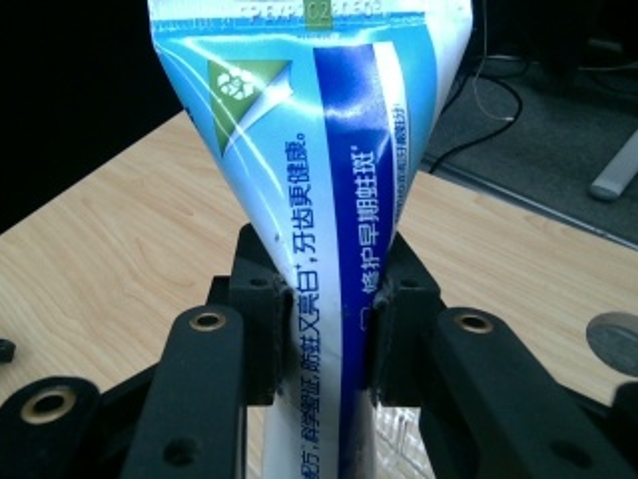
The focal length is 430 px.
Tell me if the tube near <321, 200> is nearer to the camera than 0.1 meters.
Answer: Yes
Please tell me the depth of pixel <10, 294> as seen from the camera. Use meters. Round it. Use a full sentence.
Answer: Pixel <10, 294> sits 0.41 meters from the camera.
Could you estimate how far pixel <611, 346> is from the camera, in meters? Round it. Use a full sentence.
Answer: As far as I can tell, pixel <611, 346> is 0.32 meters from the camera.
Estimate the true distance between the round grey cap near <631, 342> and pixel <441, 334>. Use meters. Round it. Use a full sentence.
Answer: The actual distance between the round grey cap near <631, 342> and pixel <441, 334> is close to 0.32 meters.
